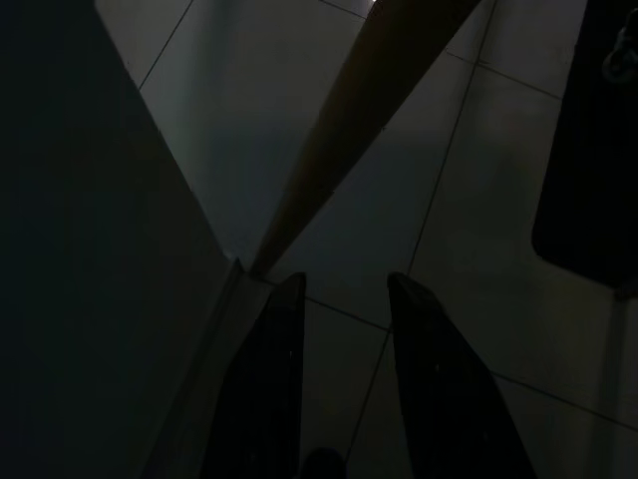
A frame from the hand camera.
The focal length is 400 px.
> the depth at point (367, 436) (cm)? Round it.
Approximately 63 cm.
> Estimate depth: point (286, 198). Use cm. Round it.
Approximately 41 cm.
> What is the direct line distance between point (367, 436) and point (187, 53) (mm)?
Approximately 773 mm.
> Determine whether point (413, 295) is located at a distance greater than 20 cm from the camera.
No.
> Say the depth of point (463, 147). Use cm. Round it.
Approximately 78 cm.
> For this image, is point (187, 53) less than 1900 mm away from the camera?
Yes.
